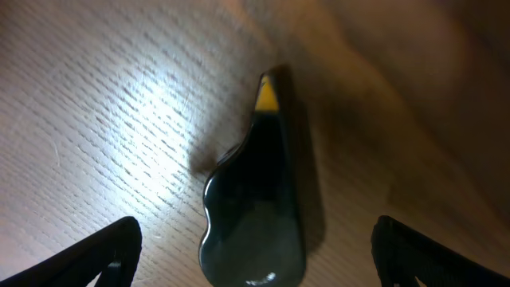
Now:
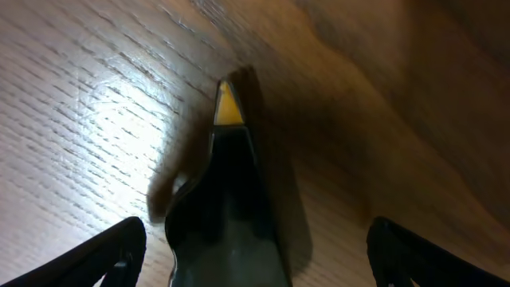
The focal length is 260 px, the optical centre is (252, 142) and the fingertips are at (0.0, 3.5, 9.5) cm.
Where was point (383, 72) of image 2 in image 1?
[401, 77]
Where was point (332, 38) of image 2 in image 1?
[359, 45]
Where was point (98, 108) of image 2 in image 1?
[156, 91]
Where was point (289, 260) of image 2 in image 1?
[305, 240]
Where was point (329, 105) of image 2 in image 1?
[352, 102]
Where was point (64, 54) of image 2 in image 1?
[136, 45]
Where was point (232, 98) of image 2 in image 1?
[271, 89]
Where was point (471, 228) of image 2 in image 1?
[473, 224]
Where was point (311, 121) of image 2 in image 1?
[335, 114]
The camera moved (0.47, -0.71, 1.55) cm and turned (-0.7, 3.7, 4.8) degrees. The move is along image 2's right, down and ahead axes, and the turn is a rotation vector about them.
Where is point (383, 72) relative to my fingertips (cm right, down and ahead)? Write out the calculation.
Match in image 1: (401, 77)
Lens distortion: small
Without the rotation = (401, 77) rotated by (0.7, -3.7, -4.8) degrees = (374, 65)
Disparity in x = 374 - 383 = -9 px, too small to triangulate
Depth ≈ 8.0 cm
Right of the camera = (x - centre x) * depth / focal length = (383 - 252) * 8.0 / 260 = 4.0 cm
Down from the camera = (y - centre y) * depth / focal length = (72 - 142) * 8.0 / 260 = -2.2 cm
Offset = (right, down, depth) - fingertips = (4.0, -2.2, 8.0) - (0.0, 3.5, 9.5) = (4.0, -5.7, -1.5) cm
Between the fingers? no
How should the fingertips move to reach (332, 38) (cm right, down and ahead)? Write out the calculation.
Match in image 1: (359, 45)
Lens distortion: small
Without the rotation = (359, 45) rotated by (0.7, -3.7, -4.8) degrees = (332, 36)
Disparity in y = 36 - 38 = -2 px, too small to triangulate
Depth ≈ 7.7 cm
Right of the camera = (x - centre x) * depth / focal length = (332 - 252) * 7.7 / 260 = 2.4 cm
Down from the camera = (y - centre y) * depth / focal length = (38 - 142) * 7.7 / 260 = -3.1 cm
Offset = (right, down, depth) - fingertips = (2.4, -3.1, 7.7) - (0.0, 3.5, 9.5) = (2.4, -6.6, -1.8) cm
Between the fingers? no
